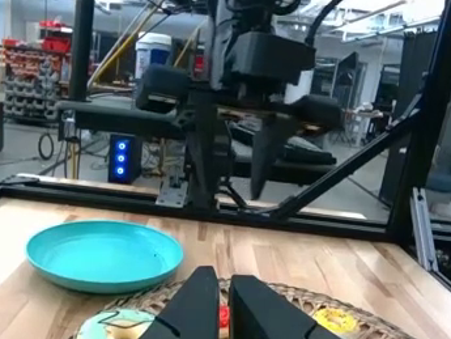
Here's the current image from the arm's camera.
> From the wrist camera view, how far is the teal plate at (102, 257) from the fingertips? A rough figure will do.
38 centimeters
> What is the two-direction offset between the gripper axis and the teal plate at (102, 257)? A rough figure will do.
left by 11 centimeters / down by 15 centimeters
